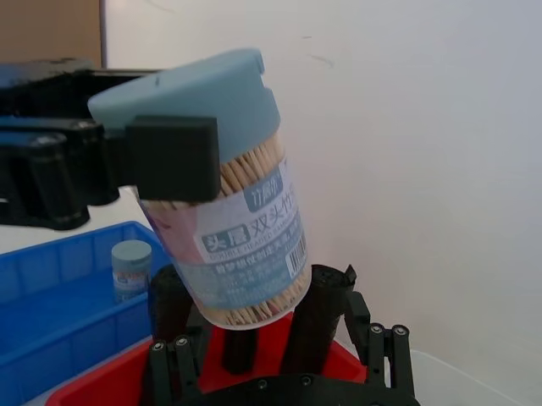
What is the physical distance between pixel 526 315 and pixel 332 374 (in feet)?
0.648

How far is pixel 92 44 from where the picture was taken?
2.270 feet

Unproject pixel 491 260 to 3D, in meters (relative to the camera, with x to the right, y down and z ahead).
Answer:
(0.218, 0.056, 0.323)

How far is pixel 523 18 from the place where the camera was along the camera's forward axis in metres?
0.271

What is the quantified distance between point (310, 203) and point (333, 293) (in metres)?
0.173

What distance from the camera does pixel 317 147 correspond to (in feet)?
1.404

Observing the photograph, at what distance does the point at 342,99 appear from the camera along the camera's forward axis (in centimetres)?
39.1

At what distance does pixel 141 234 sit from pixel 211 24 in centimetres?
33.9

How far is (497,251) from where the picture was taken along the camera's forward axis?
31.9 centimetres

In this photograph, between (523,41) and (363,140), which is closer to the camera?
(523,41)

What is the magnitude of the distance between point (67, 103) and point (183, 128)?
0.279 ft

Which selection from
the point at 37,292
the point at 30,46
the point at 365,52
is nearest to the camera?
the point at 365,52

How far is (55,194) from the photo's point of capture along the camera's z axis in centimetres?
7.9

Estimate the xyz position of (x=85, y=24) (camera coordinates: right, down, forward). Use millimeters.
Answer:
(-371, -362, 665)

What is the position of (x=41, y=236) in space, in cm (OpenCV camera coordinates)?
(-38.0, 5.5, 55.0)

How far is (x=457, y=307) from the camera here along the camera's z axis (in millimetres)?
354

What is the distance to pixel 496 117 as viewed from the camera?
0.297m

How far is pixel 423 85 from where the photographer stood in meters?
0.331

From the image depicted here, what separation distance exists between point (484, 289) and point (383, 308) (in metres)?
0.118

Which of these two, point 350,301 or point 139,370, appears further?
point 139,370

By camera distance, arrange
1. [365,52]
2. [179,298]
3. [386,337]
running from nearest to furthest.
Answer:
[386,337] → [179,298] → [365,52]

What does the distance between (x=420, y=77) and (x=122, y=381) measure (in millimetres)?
408

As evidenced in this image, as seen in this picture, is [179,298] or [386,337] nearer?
[386,337]
